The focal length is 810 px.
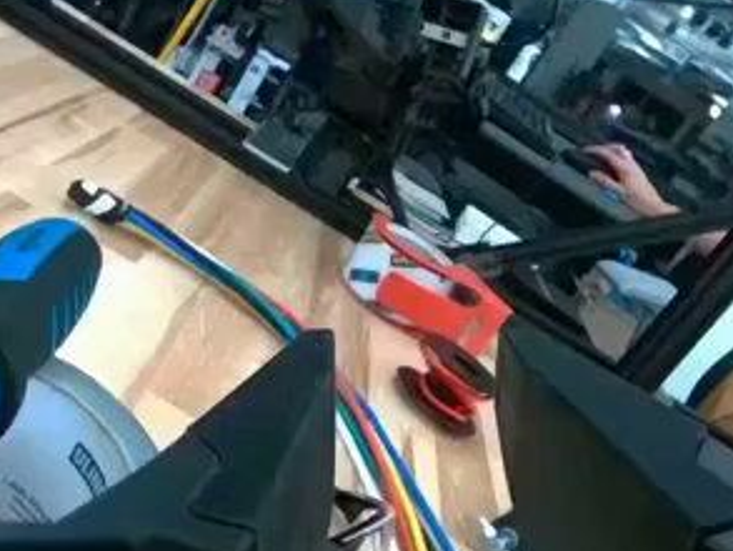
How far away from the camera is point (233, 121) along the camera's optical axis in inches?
31.46

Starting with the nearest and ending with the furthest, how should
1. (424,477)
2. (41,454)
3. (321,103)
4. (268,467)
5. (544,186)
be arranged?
(268,467) < (41,454) < (424,477) < (321,103) < (544,186)

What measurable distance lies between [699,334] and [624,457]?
2.567ft

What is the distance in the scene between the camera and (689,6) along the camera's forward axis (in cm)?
374.1

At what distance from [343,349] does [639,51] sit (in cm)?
366.6

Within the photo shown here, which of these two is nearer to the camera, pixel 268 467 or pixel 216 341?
pixel 268 467

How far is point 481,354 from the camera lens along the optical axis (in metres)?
0.671

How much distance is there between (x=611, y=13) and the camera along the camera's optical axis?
3.794 meters

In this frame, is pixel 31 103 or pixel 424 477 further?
pixel 31 103

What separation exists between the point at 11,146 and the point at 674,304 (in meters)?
0.608

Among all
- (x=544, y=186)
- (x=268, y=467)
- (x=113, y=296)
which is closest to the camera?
(x=268, y=467)

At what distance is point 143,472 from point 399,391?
19.70 inches

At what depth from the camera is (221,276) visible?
52.8 centimetres

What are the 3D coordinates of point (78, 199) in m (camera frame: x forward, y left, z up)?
(0.490, 0.178, 0.047)

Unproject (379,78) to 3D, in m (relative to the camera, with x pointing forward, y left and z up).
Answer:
(0.719, -0.011, 0.176)

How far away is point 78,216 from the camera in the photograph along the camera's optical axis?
0.498 metres

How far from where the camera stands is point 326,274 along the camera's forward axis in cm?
66.1

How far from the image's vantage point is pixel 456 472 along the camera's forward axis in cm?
51.4

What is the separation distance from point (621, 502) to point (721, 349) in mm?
1853

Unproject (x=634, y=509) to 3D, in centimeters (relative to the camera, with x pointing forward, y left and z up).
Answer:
(6.8, -2.1, -1.9)

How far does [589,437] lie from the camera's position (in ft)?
0.248

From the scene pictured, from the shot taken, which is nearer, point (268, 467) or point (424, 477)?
point (268, 467)

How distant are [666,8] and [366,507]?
3.883m
